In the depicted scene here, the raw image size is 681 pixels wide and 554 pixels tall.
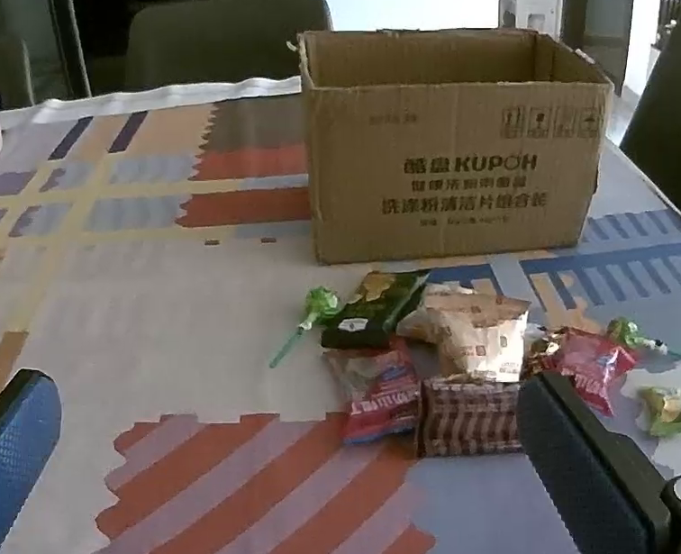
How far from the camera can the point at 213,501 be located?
0.282 m

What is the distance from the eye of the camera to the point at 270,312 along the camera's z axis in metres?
0.402

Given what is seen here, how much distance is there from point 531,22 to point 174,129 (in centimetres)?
340.6

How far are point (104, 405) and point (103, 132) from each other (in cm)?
47.2

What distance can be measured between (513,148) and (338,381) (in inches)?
8.04

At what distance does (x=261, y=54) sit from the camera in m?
0.882

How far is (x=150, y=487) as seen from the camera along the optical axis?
0.938 feet

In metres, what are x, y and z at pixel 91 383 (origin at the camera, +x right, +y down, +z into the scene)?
(-0.167, 0.076, 0.346)

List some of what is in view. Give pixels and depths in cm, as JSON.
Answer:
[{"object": "open cardboard box", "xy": [453, 153], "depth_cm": 37.9}, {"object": "small yellow-green candy", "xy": [666, 412], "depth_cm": 29.5}]

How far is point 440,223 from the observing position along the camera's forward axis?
0.420m

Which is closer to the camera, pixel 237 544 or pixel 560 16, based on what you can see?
pixel 237 544

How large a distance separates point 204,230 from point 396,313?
0.210 metres

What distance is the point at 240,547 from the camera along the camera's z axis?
0.855ft

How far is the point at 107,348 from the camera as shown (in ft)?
1.220

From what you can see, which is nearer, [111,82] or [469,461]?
[469,461]

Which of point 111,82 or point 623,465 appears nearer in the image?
point 623,465

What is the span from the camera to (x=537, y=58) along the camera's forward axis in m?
0.471

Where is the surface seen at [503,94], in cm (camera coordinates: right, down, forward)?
(11.3, -12.1, 35.1)
